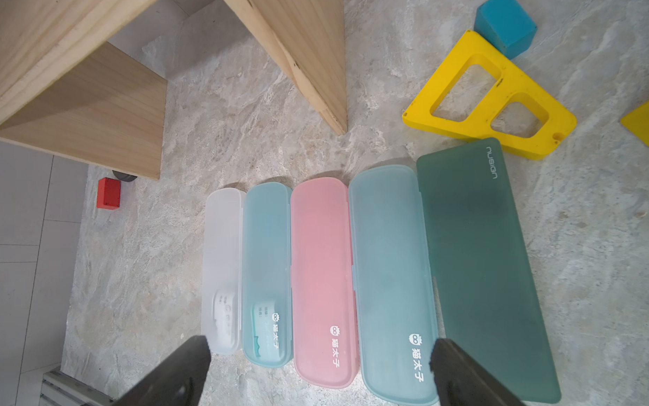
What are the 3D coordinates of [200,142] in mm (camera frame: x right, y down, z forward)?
(-222, -100, 421)

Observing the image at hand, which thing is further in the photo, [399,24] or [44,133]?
[44,133]

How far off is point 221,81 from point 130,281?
40.1 cm

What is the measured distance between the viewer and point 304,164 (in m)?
0.322

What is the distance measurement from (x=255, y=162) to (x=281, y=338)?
0.767 ft

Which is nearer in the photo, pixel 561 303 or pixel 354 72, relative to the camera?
pixel 561 303

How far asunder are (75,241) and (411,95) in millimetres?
887

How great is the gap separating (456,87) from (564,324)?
22.1 centimetres

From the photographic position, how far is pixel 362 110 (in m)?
0.297

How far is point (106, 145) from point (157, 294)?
252 millimetres

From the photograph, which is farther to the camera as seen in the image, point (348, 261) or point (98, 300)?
point (98, 300)

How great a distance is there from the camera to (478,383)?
0.069 metres

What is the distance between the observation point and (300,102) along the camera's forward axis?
33.9cm

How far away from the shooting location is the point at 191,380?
7.7 centimetres

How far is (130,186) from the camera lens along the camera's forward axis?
502 millimetres

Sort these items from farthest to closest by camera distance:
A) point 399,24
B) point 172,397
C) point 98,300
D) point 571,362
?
point 98,300 > point 399,24 > point 571,362 > point 172,397

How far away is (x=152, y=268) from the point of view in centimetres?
43.1

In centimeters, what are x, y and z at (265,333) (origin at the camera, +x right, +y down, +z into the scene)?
(-7.6, 15.7, 29.6)

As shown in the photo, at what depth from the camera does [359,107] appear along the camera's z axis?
0.979 ft

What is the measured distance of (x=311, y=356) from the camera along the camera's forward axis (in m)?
0.267

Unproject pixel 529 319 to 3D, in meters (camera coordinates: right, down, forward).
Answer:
(0.159, 0.084, 0.184)

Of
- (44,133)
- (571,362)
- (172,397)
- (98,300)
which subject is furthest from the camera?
(98,300)

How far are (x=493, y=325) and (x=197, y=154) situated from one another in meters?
0.465
